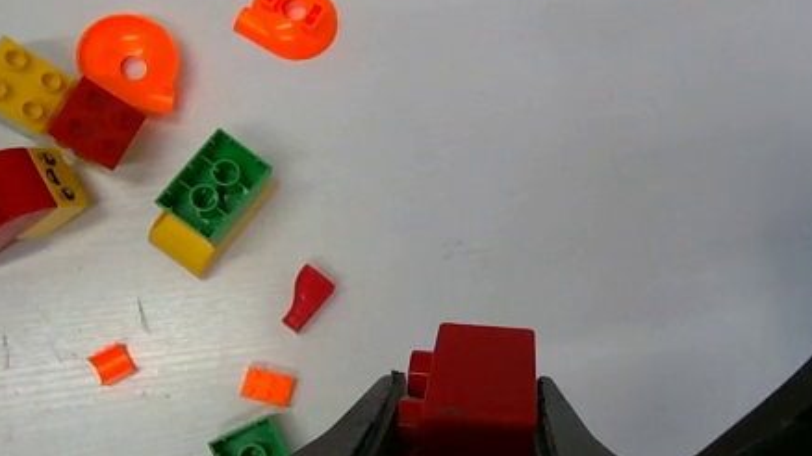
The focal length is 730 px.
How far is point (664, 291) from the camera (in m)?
0.439
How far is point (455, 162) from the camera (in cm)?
41.7
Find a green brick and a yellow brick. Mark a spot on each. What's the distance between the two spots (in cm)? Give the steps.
Green brick: at (225, 177), depth ≈ 36.0 cm
Yellow brick: at (19, 88), depth ≈ 32.9 cm
Offset across the image ≈ 9.2 cm
Depth offset = 36.0 - 32.9 = 3.1 cm
Distance = sqrt(offset across the image^2 + depth offset^2) = sqrt(9.2^2 + 3.1^2) = 9.7 cm
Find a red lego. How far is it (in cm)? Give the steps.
Position in the image: (97, 125)
Opposite edges: (77, 155), (113, 97)
Span in the image = sqrt((113 - 77)^2 + (155 - 97)^2) = 68 px
Real span ≈ 3.2 cm
Distance = focal length * real span / span in the image = 730 * 3.2 / 68 = 34.4 cm
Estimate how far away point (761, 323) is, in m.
0.452
